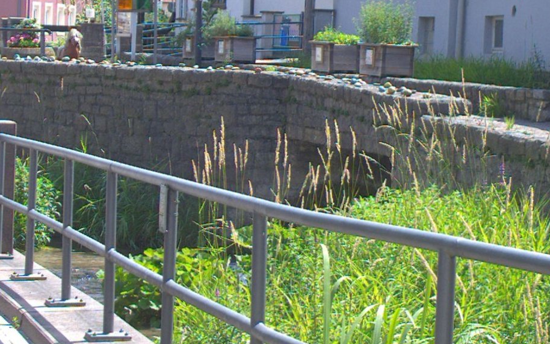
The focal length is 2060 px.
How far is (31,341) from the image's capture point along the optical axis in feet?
41.3

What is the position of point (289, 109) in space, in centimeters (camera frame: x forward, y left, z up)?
(2369, -17, 72)

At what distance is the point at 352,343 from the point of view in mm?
9187

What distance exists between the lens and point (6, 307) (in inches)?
567

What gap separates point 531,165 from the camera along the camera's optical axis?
17245 millimetres

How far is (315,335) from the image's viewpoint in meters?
9.13

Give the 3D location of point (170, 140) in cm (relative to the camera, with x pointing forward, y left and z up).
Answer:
(2503, 127, 39)

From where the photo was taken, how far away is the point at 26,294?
46.8ft

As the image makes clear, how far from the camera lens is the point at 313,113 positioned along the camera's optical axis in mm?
23339

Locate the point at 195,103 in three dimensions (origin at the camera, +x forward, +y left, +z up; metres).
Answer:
(24.72, 0.95, 0.82)

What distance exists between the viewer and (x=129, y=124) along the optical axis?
25.6 m

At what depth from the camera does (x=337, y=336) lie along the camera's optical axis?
9.15 meters
